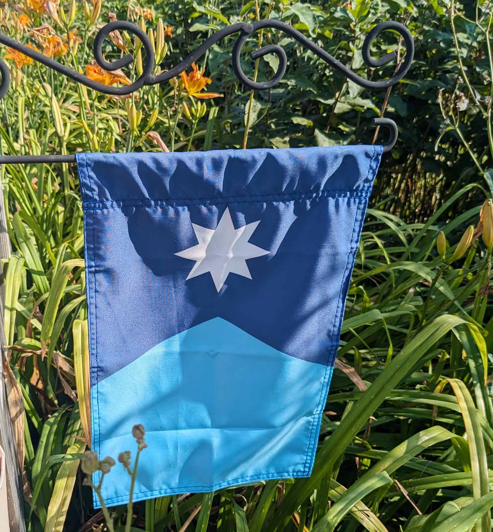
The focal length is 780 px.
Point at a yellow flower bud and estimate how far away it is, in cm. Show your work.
Position in the image: (159, 41)
Edge pixels: (158, 64), (161, 18)
Size in the image = sqrt((161 - 158)**2 + (64 - 18)**2) = 46 px
Physical size ~ 7.2 cm
Distance from the camera = focal length * physical size / size in the image = 780 * 7.2 / 46 = 122.1 cm
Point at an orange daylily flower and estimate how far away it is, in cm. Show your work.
Position in the image: (105, 75)
Edge pixels: (85, 69), (130, 82)
Size in the image = sqrt((130 - 85)**2 + (82 - 69)**2) = 47 px
Physical size ~ 7.6 cm
Distance from the camera = focal length * physical size / size in the image = 780 * 7.6 / 47 = 126.1 cm
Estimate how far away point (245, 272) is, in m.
0.990
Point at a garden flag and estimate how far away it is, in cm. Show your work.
Position in the image: (215, 308)
Edge pixels: (173, 491), (255, 151)
Size in the image = sqrt((255 - 173)**2 + (491 - 151)**2) = 350 px
Physical size ~ 44.8 cm
Distance from the camera = focal length * physical size / size in the image = 780 * 44.8 / 350 = 99.8 cm
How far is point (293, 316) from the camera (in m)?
1.027
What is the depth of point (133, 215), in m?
0.934
